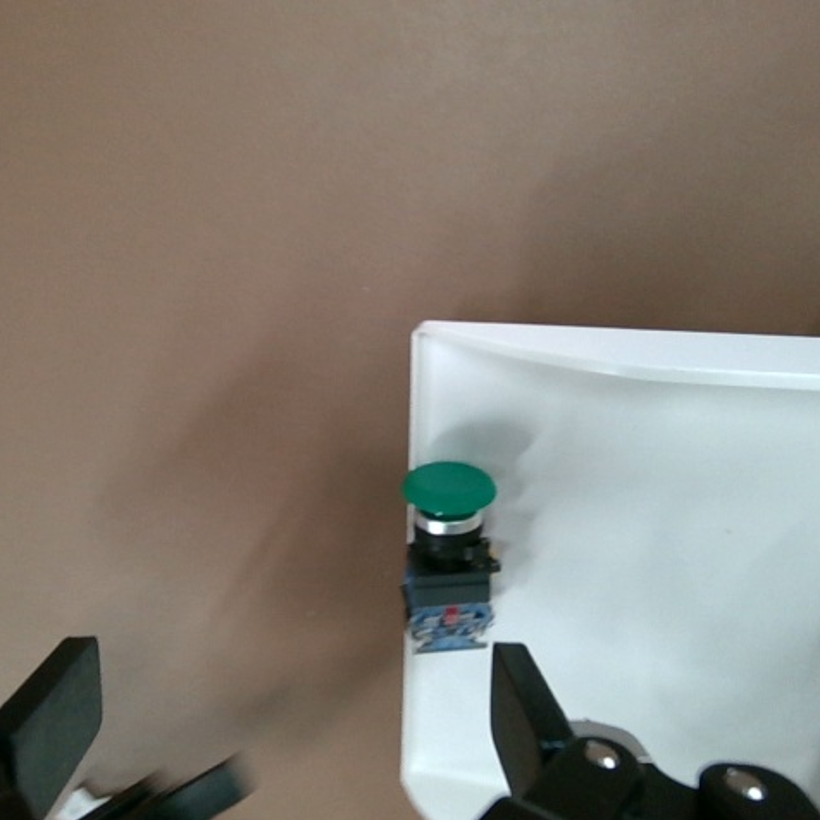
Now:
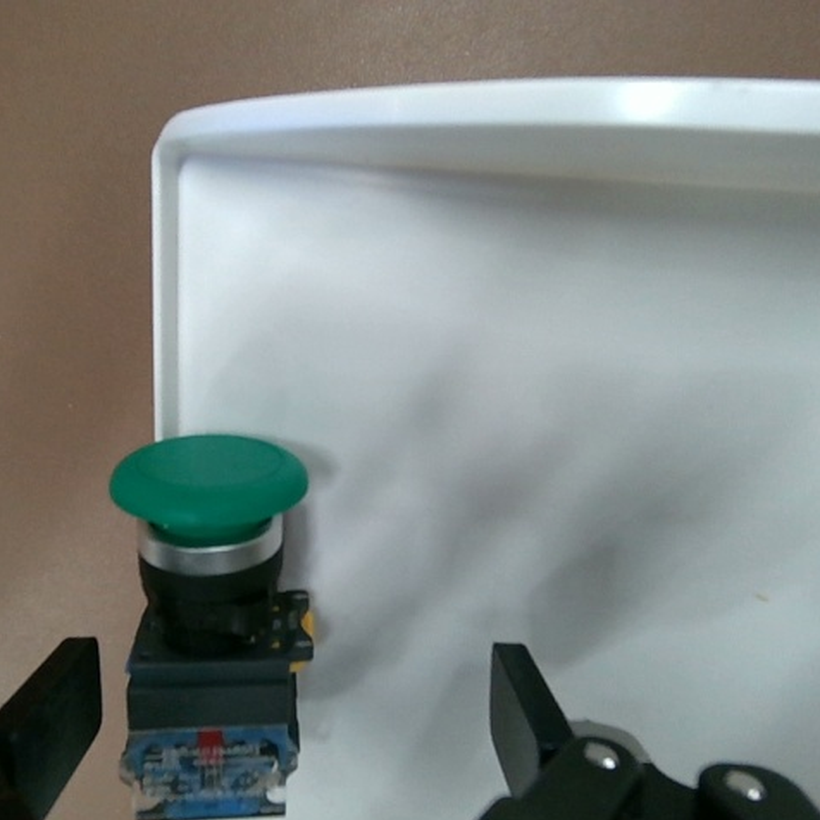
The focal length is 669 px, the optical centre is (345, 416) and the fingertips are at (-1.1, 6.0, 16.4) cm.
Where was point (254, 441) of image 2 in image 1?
[464, 467]
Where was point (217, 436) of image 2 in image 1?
[447, 463]
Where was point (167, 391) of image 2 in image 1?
[418, 436]
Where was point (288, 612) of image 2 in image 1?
[485, 548]
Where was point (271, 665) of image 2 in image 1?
[480, 575]
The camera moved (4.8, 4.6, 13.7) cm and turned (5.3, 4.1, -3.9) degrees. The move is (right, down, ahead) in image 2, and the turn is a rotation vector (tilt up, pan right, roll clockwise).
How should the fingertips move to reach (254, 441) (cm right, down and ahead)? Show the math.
Same point in image 1: (464, 467)
Lens distortion: small
With the camera's turn undone = (464, 467) rotated by (-5.3, -4.1, 3.9) degrees = (410, 535)
Disparity in x = 410 - 254 = 156 px
Pixels from centre = 410 - 345 = 65 px
Depth = (focal length * move right - pixels from centre * move ahead) / disparity = (669 * 4.8 - 65 * 13.7) / 156 = (3211.2 - 890.5) / 156 = 2320.7 / 156 = 14.9 cm
Right of the camera = (x - centre x) * depth / focal length = (254 - 345) * 14.9 / 669 = -2.0 cm
Down from the camera = (y - centre y) * depth / focal length = (441 - 416) * 14.9 / 669 = 0.6 cm
Offset = (right, down, depth) - fingertips = (-2.0, 0.6, 14.9) - (-1.1, 6.0, 16.4) = (-0.9, -5.4, -1.5) cm
Between the fingers? no
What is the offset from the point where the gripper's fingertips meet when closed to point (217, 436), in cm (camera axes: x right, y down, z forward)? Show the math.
Same point in image 1: (447, 463)
Lens distortion: small
With the camera's turn undone = (447, 463) rotated by (-5.3, -4.1, 3.9) degrees = (394, 530)
Disparity in x = 394 - 217 = 177 px
Pixels from centre = 394 - 345 = 49 px
Depth = (focal length * move right - pixels from centre * move ahead) / disparity = (669 * 4.8 - 49 * 13.7) / 177 = (3211.2 - 671.3) / 177 = 2539.9 / 177 = 14.3 cm
Right of the camera = (x - centre x) * depth / focal length = (217 - 345) * 14.3 / 669 = -2.7 cm
Down from the camera = (y - centre y) * depth / focal length = (436 - 416) * 14.3 / 669 = 0.4 cm
Offset = (right, down, depth) - fingertips = (-2.7, 0.4, 14.3) - (-1.1, 6.0, 16.4) = (-1.6, -5.6, -2.1) cm
Between the fingers? no
